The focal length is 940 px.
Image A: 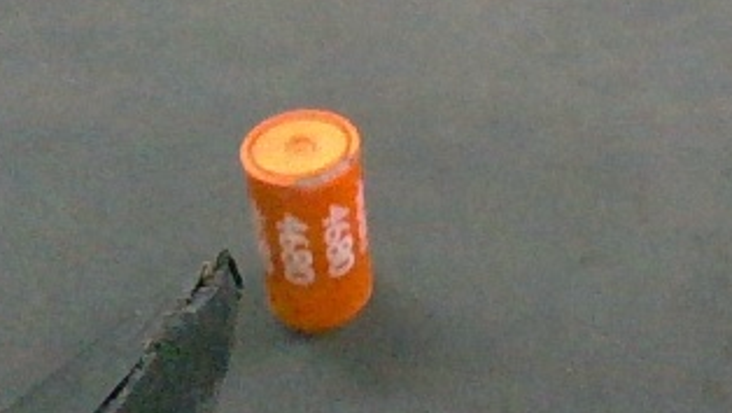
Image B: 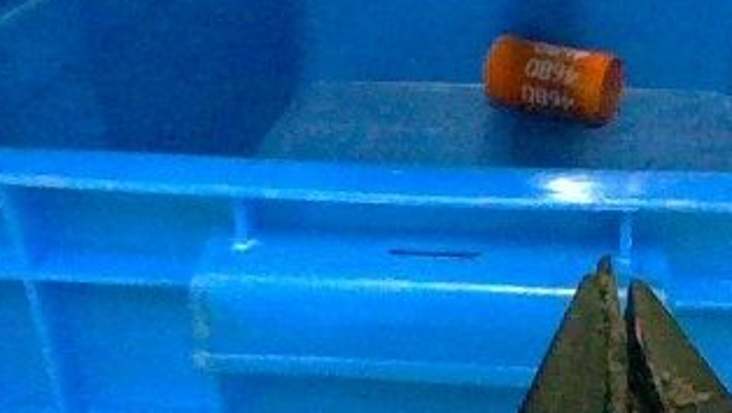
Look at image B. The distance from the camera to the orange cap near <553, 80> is 22.4 inches.
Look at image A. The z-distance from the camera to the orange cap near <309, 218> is 13.9 inches.
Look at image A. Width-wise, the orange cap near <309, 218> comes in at 1.6 inches.
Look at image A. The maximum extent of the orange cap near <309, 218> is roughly 3.6 inches.
